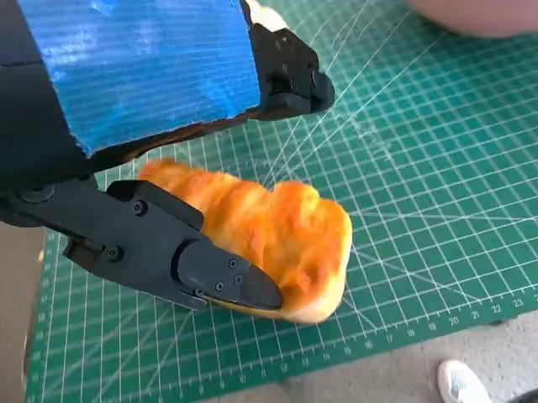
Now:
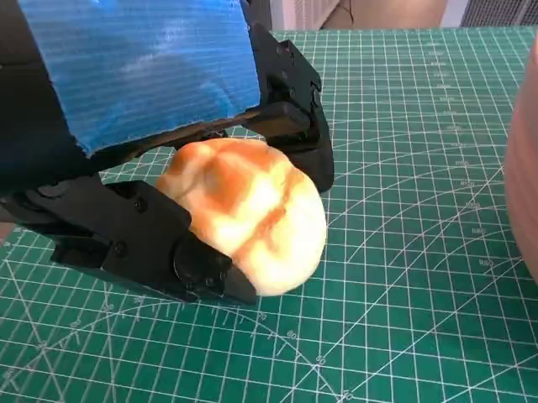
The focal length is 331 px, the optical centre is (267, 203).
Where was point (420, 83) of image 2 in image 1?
out of view
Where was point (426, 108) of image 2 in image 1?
out of view
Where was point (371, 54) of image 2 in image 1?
out of view
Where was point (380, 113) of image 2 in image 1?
out of view
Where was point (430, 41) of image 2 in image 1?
out of view
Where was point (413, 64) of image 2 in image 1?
out of view
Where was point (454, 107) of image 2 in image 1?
out of view
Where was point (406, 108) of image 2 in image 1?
out of view
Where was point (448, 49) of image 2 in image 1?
out of view
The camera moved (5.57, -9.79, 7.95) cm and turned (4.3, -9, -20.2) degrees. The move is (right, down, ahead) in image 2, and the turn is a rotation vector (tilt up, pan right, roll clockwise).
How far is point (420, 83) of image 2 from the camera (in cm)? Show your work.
Same point in image 1: out of view, so can't triangulate
Estimated depth ≈ 24.7 cm
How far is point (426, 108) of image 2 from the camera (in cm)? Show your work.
Same point in image 1: out of view, so can't triangulate
Estimated depth ≈ 23.2 cm
